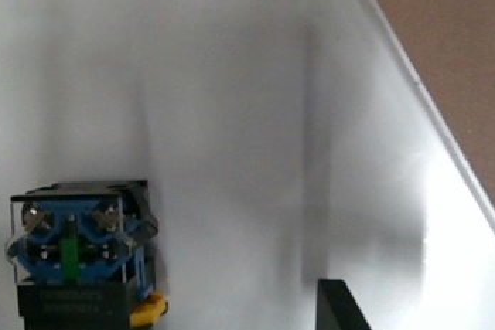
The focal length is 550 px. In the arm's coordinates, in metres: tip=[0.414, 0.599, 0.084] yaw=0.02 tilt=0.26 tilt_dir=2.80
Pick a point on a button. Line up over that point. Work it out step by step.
Button: at (81, 296)
Going straight down, the gripper lands at: (161, 292)
Error right in the image ≈ -0.017 m
Error up in the image ≈ 0.005 m
Image right, in the arm's axes = (cos(yaw), sin(yaw)) = (cos(0.02), sin(0.02)) = (1.000, 0.020)
Image up, in the arm's axes = (-sin(yaw), cos(yaw)) = (-0.020, 1.000)
Move = error right * image right + error up * image up = -0.017 * (1.000, 0.020) + 0.005 * (-0.020, 1.000) = (-0.017, 0.005) m
Goal = tip + move = (0.414, 0.599) + (-0.017, 0.005) = (0.397, 0.604) m
Distance to move = sqrt((-0.017)^2 + 0.005^2) = 0.018 m
Already lined up (within 0.02 m)? 0.018 < 0.02, so yes
